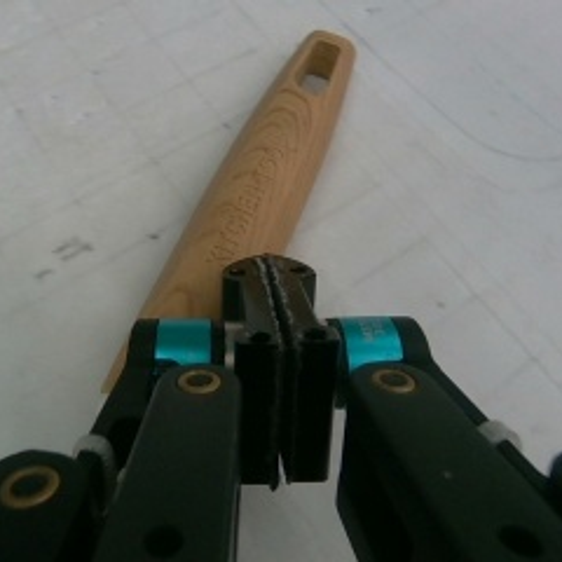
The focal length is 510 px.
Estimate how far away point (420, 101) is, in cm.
15.0
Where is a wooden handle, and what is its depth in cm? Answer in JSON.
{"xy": [247, 216], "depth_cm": 10.1}
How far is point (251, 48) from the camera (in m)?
0.156
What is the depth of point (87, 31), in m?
0.157
